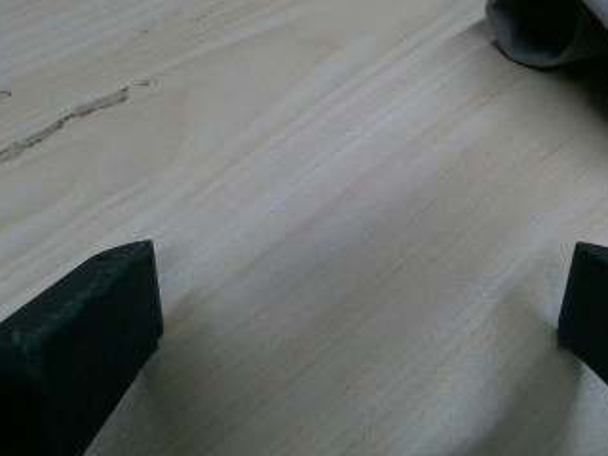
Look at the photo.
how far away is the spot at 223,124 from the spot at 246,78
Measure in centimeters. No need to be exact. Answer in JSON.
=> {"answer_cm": 2}
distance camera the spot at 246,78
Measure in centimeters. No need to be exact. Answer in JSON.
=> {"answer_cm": 14}
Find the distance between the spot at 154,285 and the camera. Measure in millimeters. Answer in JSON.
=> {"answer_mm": 83}
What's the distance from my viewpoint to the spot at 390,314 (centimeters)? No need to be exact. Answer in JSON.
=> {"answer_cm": 10}
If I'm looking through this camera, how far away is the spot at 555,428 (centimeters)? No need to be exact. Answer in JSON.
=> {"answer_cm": 9}
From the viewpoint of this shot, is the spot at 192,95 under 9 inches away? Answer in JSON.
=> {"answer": true}
